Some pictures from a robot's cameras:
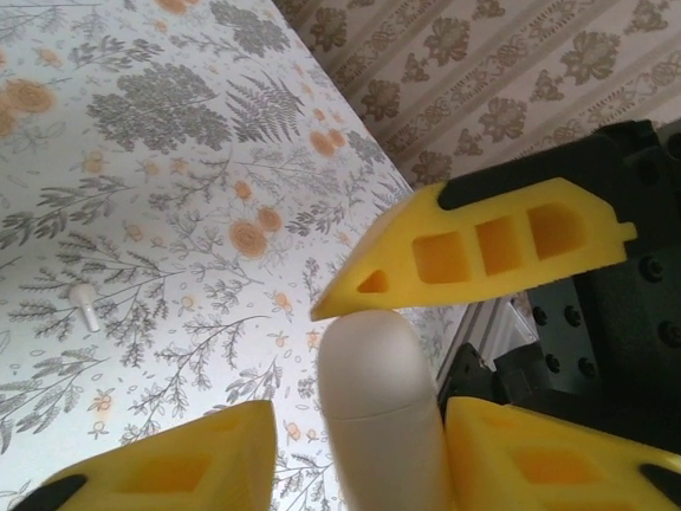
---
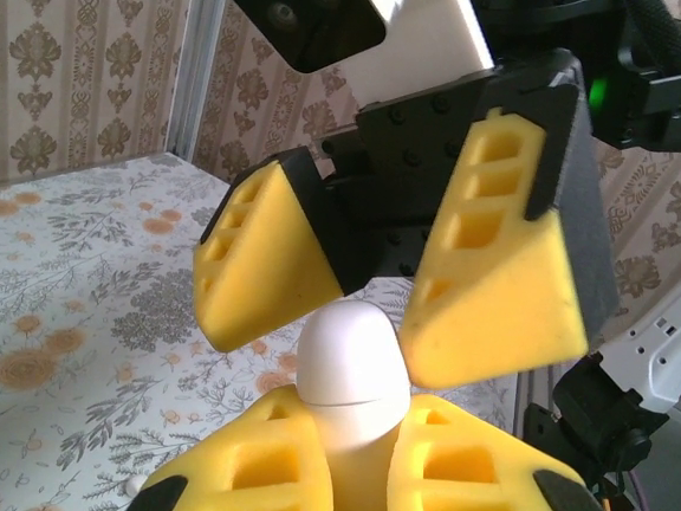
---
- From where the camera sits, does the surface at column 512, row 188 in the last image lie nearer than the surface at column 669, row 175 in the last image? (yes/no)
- Yes
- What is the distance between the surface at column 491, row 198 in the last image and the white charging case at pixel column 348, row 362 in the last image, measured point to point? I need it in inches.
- About 1.8 inches
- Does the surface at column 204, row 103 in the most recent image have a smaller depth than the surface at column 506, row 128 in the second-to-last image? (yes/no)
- No
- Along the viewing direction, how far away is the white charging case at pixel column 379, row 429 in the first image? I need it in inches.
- About 3.0 inches
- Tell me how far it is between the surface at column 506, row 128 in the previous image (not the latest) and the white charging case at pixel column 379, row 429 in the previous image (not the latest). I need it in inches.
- About 26.9 inches
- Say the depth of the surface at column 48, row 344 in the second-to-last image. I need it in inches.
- About 11.3 inches
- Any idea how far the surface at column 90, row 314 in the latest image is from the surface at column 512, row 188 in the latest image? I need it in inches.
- About 18.9 inches
